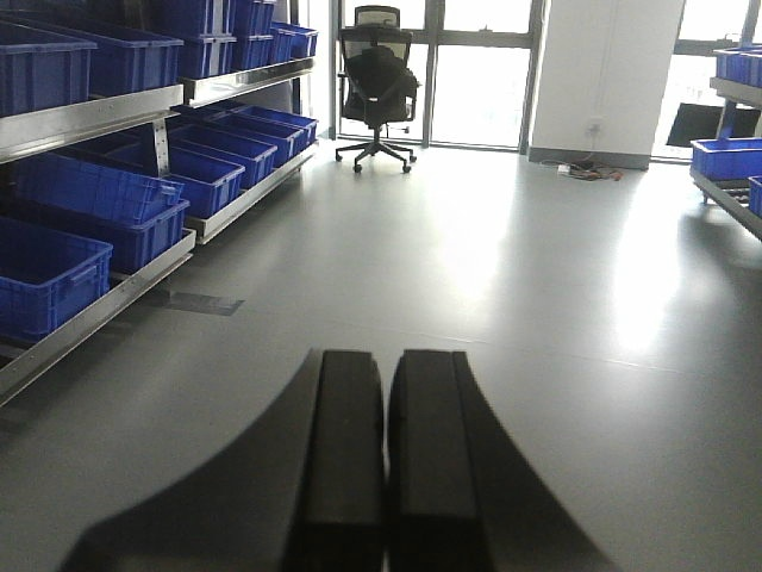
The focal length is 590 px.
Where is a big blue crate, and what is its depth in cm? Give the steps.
Pixel: (43, 64)
Endpoints: (48, 32), (48, 107)
Size in pixels = 107 − 32 = 75 px
Real size ≈ 18.9 cm
Depth = focal length × real size ÷ size in pixels = 590 × 18.9 ÷ 75 = 148.7 cm
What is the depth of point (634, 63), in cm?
445.3
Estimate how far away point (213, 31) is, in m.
2.249
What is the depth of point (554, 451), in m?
1.493
